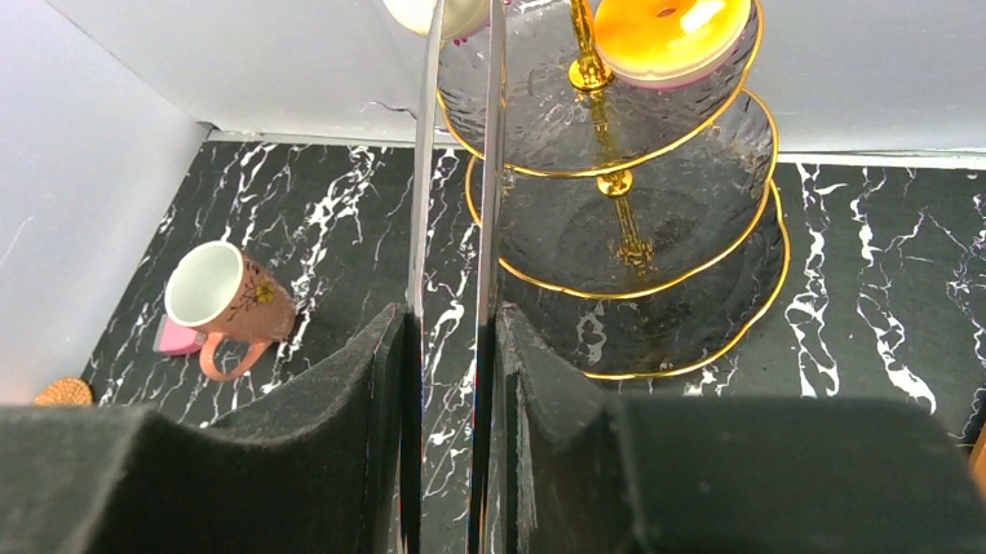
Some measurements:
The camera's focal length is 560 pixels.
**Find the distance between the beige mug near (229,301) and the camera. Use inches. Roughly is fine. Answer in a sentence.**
The beige mug near (229,301) lies at roughly 18in from the camera.

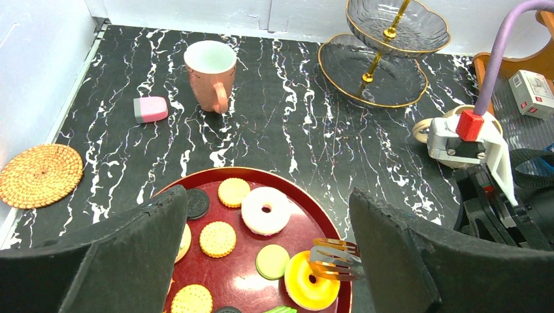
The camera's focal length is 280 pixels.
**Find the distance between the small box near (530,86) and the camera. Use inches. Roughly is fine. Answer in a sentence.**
The small box near (530,86) lies at roughly 24in from the camera.

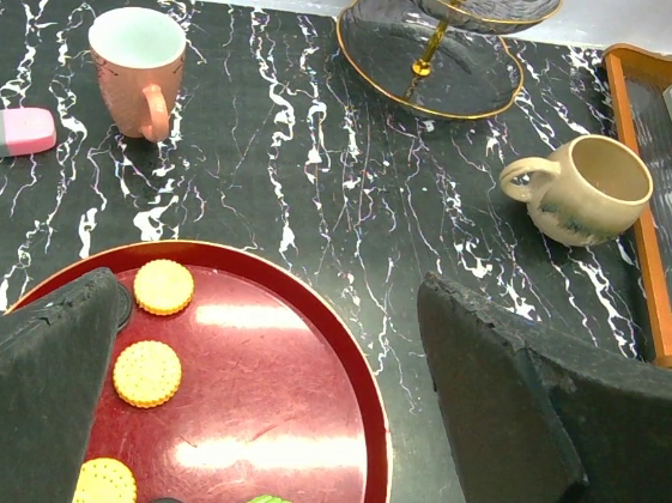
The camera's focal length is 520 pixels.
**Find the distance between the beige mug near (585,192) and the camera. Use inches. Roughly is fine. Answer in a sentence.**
The beige mug near (585,192) lies at roughly 19in from the camera.

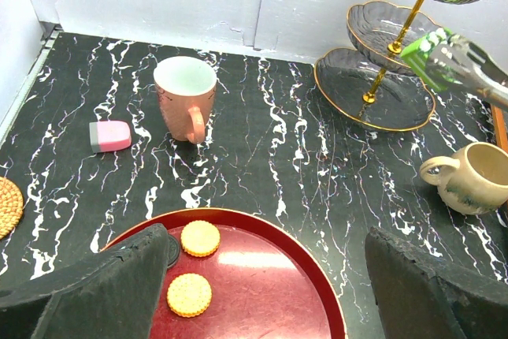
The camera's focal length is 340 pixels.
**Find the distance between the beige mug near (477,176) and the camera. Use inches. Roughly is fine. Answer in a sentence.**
The beige mug near (477,176) lies at roughly 19in from the camera.

